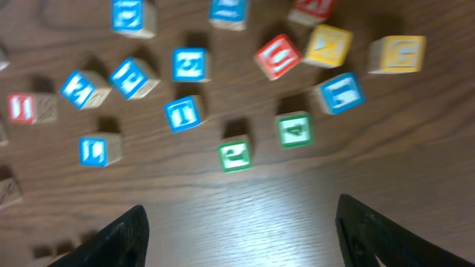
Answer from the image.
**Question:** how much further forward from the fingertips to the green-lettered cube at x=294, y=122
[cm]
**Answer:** 14.1 cm forward.

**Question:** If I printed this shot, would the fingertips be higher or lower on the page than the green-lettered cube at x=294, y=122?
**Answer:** The fingertips are lower in the shot.

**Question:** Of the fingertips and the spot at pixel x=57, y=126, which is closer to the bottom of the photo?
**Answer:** The fingertips are closer to the bottom edge than the spot at pixel x=57, y=126.

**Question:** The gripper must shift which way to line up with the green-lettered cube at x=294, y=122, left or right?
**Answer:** Right, I think.

